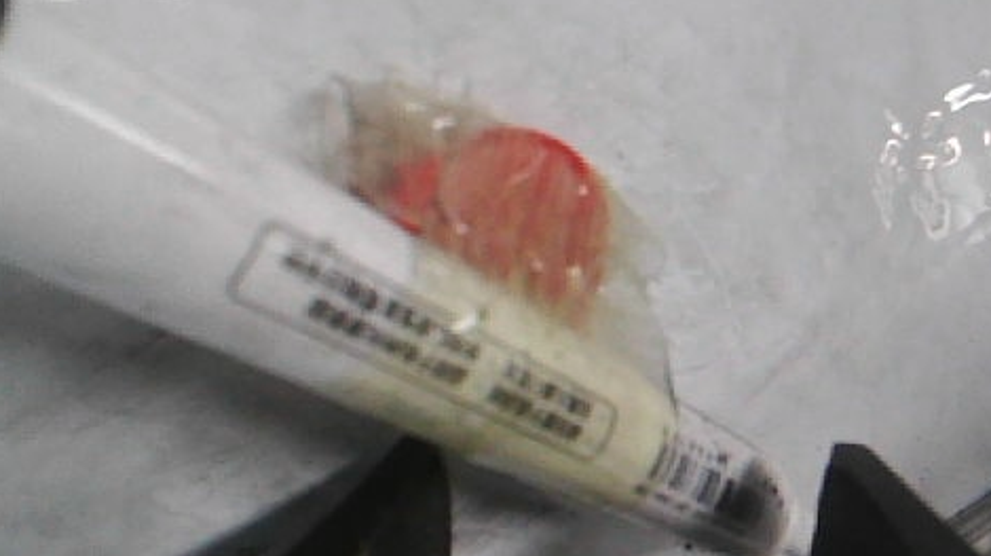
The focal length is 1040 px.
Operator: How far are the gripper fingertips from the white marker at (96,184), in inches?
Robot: 2.7
